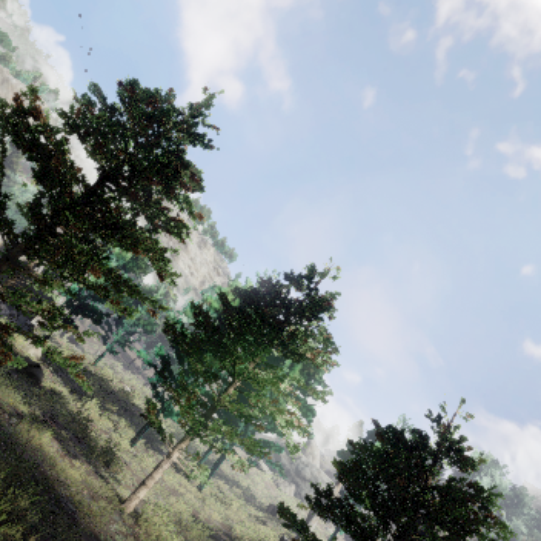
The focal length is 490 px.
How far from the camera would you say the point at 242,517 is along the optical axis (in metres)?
29.1

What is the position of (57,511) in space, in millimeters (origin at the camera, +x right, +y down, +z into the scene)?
(-5574, 6069, 13839)

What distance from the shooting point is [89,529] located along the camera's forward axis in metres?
14.5

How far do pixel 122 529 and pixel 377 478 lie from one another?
945 cm

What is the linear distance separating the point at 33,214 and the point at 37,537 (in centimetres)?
769

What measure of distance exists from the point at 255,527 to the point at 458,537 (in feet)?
68.0

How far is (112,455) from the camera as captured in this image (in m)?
21.2

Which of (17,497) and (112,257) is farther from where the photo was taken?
(112,257)

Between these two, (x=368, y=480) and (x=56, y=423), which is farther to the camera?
(x=56, y=423)

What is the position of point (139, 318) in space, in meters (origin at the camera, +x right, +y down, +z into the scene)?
(-11.47, 3.78, 43.54)

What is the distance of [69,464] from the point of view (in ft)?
57.4

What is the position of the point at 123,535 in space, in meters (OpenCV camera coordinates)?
(-4.52, 7.84, 16.39)

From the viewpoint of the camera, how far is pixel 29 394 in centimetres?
2159

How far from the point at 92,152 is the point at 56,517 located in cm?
952

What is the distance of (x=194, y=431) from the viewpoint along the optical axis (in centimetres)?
1833

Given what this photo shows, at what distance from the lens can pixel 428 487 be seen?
1138 cm

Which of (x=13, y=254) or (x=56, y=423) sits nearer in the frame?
(x=13, y=254)

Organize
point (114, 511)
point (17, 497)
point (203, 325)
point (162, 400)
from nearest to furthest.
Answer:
point (17, 497), point (114, 511), point (203, 325), point (162, 400)

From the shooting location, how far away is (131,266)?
35.2 m

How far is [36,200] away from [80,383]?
5010 millimetres

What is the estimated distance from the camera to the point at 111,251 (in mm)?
35890

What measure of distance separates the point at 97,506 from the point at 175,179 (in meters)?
10.9

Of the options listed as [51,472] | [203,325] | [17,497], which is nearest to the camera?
[17,497]
